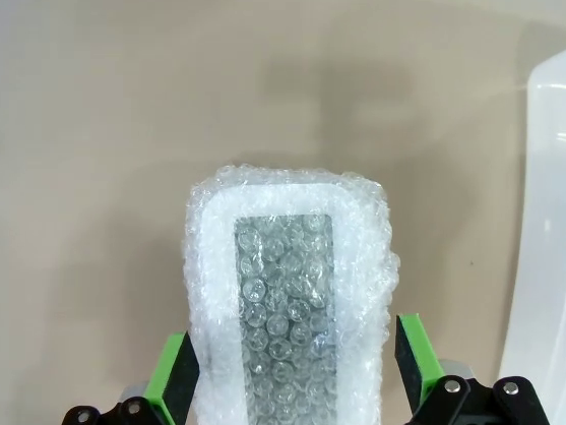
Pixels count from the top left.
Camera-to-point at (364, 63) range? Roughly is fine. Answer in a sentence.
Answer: Looking through the camera, the point at (364, 63) is about 19 cm away.
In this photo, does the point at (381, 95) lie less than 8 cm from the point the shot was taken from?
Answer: no
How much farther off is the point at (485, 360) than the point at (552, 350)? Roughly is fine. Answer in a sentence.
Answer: The difference in camera distance, the point at (485, 360) minus the point at (552, 350), is 7 cm.
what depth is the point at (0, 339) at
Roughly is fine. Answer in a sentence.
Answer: In camera coordinates, the point at (0, 339) has a depth of 21 cm.
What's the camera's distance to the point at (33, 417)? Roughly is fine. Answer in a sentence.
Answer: The point at (33, 417) appears at a camera distance of 22 cm.
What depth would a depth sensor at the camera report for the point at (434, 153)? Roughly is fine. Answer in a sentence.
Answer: The estimated depth of the point at (434, 153) from the camera is 20 cm.
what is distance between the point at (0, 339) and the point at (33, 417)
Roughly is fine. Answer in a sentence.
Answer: From the point at (0, 339) to the point at (33, 417) it is 7 cm.
